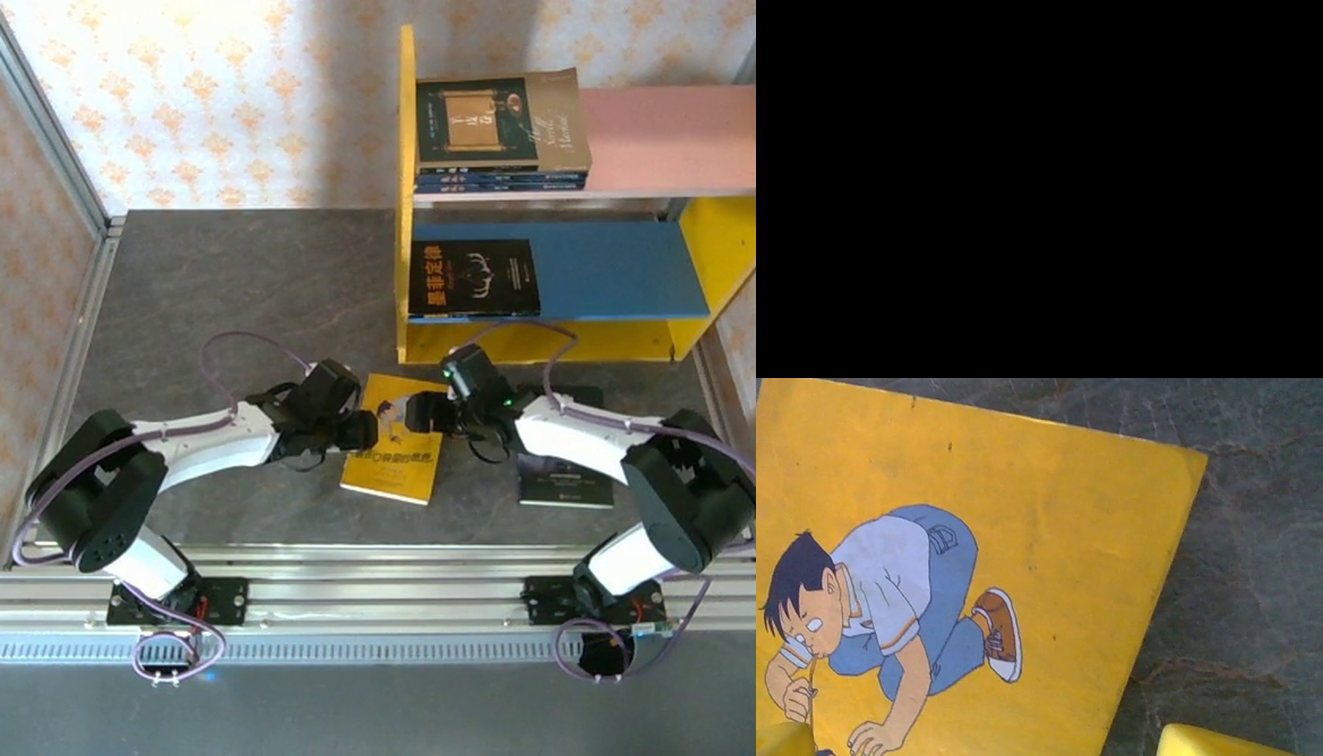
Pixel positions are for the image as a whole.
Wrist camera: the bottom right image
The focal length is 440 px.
How far does the TCP still need to travel forward to reach the level of the yellow book at <959, 515>, in centimeters? Round it.

approximately 4 centimetres

To point the jaws dead-on at the yellow book at <959, 515>, how much should they move horizontally and vertically in the gripper frame, in centimeters? Round it.

1 centimetre to the left, 4 centimetres up

